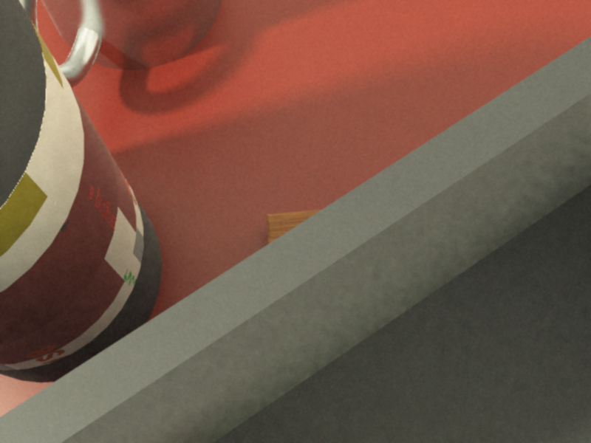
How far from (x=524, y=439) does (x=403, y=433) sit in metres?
0.04

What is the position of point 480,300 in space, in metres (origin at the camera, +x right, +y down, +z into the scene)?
(0.073, 0.031, 0.318)

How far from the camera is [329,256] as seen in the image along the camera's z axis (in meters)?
0.15

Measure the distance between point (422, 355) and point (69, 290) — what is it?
0.472 feet

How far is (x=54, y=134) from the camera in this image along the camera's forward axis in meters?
0.18

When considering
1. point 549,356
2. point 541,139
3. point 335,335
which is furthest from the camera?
point 549,356

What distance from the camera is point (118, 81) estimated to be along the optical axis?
1.152 feet

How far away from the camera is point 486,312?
31.6 centimetres

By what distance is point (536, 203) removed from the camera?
0.889ft

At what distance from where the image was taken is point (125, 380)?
144mm

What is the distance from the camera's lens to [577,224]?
1.072ft

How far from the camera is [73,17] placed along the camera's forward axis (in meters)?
0.32

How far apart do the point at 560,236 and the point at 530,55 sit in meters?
0.08

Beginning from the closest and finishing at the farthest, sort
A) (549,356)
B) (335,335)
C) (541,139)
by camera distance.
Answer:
(541,139) < (335,335) < (549,356)

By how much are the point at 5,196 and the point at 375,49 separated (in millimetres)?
221

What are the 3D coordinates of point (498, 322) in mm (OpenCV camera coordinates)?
(80, 40, 315)

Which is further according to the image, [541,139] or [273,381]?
[273,381]

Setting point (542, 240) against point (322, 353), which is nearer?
point (322, 353)

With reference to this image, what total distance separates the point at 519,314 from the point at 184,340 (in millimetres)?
202

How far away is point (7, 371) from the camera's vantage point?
0.907 feet

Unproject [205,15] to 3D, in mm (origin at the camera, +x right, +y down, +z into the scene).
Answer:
(-39, -89, 346)

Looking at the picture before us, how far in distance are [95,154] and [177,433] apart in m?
0.08
